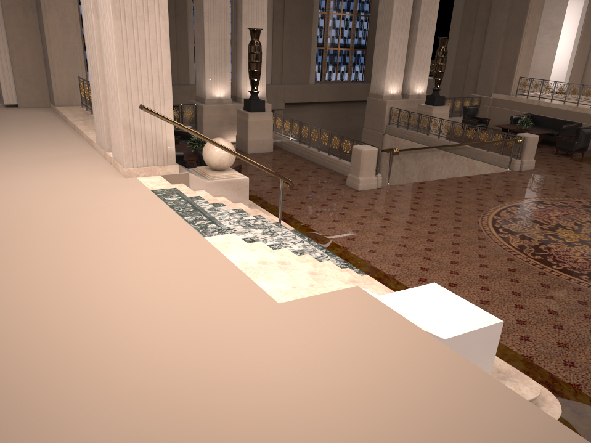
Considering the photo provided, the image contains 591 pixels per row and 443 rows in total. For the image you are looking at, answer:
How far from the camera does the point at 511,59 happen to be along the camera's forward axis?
18.9 m

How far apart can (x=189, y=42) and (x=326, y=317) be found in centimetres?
1849

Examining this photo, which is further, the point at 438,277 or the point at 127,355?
the point at 438,277

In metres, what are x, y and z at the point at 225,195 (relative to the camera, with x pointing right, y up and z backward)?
(-1.05, 0.38, -8.22)

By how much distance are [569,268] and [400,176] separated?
30.9 ft

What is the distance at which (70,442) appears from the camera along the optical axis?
2647 mm

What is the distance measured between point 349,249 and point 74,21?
795cm

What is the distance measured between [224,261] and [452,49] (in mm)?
18705

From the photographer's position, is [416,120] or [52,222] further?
[416,120]

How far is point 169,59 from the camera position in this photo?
727 centimetres

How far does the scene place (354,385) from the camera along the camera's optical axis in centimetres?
322

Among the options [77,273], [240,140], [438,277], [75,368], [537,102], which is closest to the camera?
[75,368]

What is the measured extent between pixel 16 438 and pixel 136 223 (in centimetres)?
328

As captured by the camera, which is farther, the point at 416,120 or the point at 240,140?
the point at 416,120

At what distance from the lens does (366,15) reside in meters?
24.7

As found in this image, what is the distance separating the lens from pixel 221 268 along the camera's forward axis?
4.77 m

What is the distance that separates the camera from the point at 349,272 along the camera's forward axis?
255 inches

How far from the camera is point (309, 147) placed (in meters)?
13.4

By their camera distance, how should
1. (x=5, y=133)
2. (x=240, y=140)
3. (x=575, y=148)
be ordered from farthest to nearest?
(x=575, y=148) → (x=240, y=140) → (x=5, y=133)

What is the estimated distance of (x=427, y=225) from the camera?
9156 mm

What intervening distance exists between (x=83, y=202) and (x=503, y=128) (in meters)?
14.2

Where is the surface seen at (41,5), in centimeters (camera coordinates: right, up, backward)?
(-505, 425, -1142)

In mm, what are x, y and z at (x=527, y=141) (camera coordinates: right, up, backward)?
(5510, 1877, -13204)
